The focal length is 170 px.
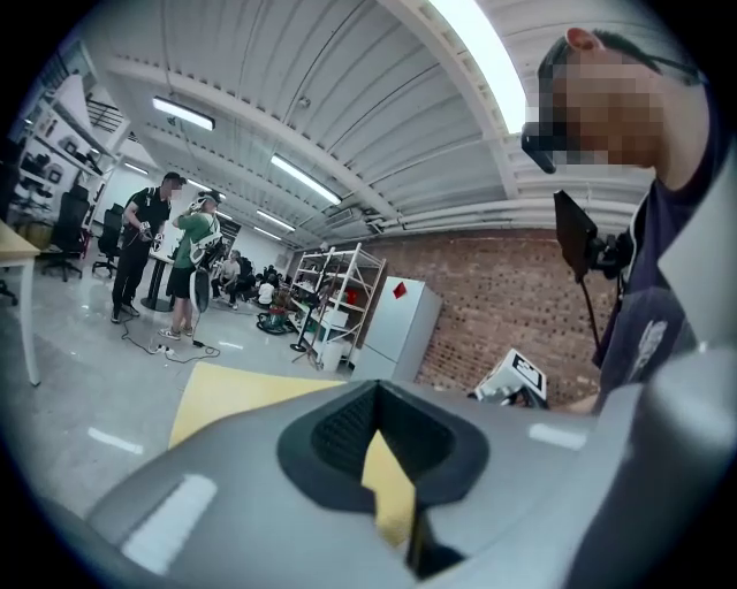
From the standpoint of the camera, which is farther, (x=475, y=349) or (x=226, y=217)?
(x=226, y=217)

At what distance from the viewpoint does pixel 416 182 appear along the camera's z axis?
6.938 feet

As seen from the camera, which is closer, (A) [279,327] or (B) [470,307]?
(B) [470,307]

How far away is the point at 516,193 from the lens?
1.412m

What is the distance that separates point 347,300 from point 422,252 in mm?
1391

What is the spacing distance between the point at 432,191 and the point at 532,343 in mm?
2215

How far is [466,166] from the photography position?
1544 millimetres

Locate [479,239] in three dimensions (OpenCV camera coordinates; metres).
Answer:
(1.323, -0.690, 1.936)

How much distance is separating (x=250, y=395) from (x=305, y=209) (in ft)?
14.395

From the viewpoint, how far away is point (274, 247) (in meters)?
5.177

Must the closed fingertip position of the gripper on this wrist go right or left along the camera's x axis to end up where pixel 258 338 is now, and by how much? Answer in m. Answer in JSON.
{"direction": "left", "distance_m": 1.816}

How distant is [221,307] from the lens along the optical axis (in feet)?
9.334

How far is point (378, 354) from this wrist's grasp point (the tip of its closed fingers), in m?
1.749

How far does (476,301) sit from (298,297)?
392.7 cm

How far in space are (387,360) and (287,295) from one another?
3835 mm

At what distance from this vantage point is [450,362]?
1770 millimetres

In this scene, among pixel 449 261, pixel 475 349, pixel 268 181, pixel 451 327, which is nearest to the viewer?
pixel 475 349

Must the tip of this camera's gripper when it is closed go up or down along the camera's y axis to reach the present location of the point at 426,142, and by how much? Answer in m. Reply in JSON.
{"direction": "up", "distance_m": 1.660}

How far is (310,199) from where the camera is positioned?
3479 millimetres

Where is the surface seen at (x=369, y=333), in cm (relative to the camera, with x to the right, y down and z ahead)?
(-5.2, 43.2, 193.2)

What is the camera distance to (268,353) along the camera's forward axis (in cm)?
210.4

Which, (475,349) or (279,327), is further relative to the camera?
(279,327)

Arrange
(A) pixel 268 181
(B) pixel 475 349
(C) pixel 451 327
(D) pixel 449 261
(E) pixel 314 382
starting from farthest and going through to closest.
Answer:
(A) pixel 268 181, (D) pixel 449 261, (C) pixel 451 327, (B) pixel 475 349, (E) pixel 314 382

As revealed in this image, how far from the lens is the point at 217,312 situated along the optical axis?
2524mm

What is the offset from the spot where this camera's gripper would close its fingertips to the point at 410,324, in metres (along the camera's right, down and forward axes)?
(0.342, 0.235, 1.516)

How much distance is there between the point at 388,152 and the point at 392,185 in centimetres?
60.8

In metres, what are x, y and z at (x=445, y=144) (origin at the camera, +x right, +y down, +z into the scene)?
(0.733, -1.553, 1.388)
